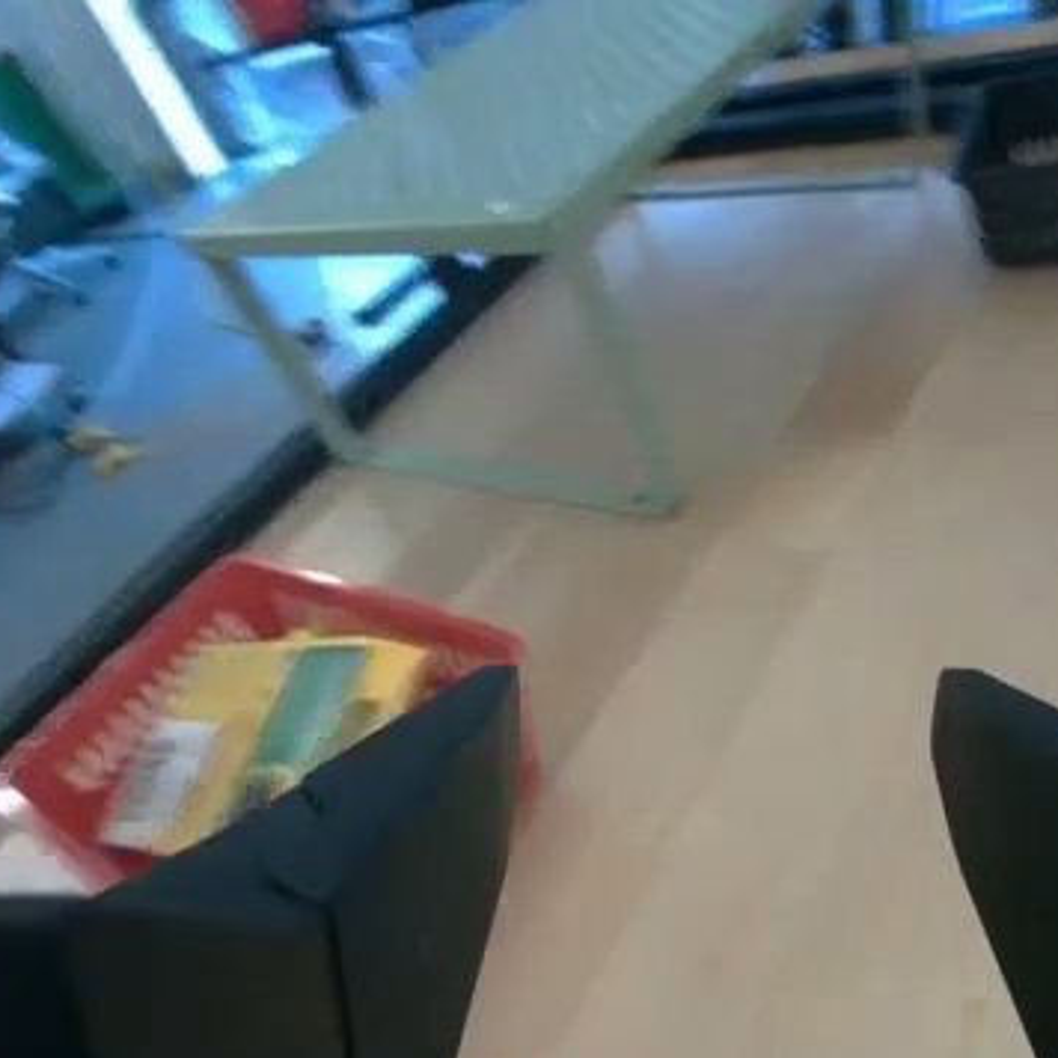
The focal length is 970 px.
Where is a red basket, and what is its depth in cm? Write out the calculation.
Location: (242, 729)
Opposite edges: (3, 816), (398, 598)
Span in pixels = sqrt((398 - 3)^2 + (816 - 598)^2) = 451 px
Real span ≈ 14.4 cm
Depth = focal length * real span / span in pixels = 970 * 14.4 / 451 = 31.0 cm
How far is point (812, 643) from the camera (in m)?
0.322
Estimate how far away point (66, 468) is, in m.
2.855
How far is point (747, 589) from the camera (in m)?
0.349
